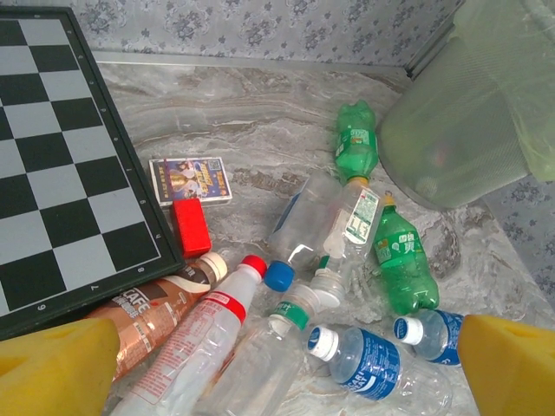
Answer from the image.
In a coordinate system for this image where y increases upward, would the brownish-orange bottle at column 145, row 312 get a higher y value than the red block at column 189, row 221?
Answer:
no
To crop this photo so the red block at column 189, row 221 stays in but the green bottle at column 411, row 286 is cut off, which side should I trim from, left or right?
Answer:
right
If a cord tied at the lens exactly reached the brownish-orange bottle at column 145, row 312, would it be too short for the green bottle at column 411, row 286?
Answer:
yes
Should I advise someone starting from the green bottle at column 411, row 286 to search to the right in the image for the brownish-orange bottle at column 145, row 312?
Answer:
no
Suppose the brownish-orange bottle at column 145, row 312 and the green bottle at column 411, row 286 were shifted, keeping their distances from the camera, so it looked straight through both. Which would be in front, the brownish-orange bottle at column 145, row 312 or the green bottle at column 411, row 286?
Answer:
the brownish-orange bottle
